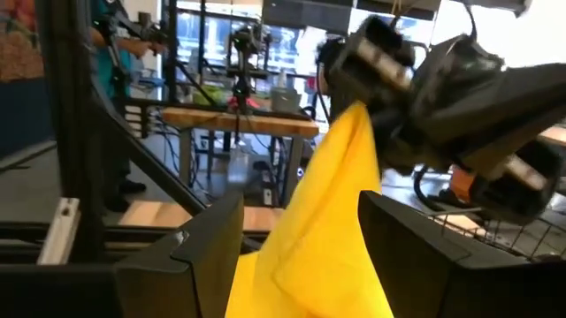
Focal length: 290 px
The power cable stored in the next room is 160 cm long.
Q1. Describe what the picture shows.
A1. A bright yellow cloth rises to a peak between two black gripper fingers, with a blurry dark robot arm, a wooden-topped table and windows behind it in a workshop-like room.

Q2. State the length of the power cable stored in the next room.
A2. The power cable is 160 cm long.

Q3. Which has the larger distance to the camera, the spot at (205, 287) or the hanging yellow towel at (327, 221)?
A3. the hanging yellow towel at (327, 221)

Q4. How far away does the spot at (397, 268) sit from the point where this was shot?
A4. around 81mm

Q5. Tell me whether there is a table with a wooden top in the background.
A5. Yes, there is.

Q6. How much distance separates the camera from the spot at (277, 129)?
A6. around 1381mm

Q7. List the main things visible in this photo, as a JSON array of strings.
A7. ["yellow cloth", "black gripper fingers", "dark robot arm", "wooden-topped table", "black metal frame", "windows", "cables", "wire rack"]

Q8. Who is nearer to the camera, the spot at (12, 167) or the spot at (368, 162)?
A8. the spot at (368, 162)

